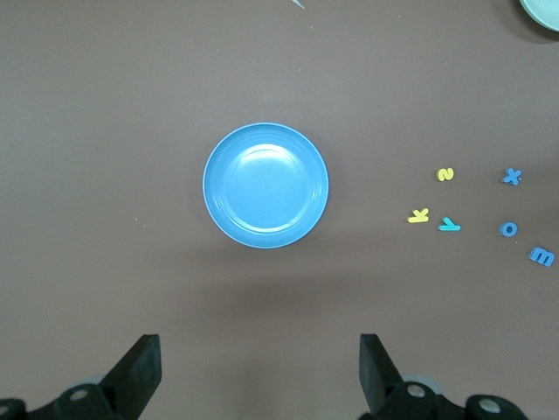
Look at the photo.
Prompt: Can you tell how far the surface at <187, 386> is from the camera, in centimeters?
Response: The z-distance from the camera to the surface at <187, 386> is 60.7 cm.

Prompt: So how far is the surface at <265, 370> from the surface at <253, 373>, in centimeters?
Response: The 3D distance between the surface at <265, 370> and the surface at <253, 373> comes to 2.1 cm.

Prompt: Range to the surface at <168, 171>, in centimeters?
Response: In this image, the depth of the surface at <168, 171> is roughly 55.0 cm.

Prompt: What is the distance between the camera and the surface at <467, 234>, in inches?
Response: Along the camera's viewing axis, the surface at <467, 234> is 22.5 in out.

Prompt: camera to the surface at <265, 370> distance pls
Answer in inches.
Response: The range from the camera to the surface at <265, 370> is 23.8 in.

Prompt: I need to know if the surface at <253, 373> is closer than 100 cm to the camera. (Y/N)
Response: Y

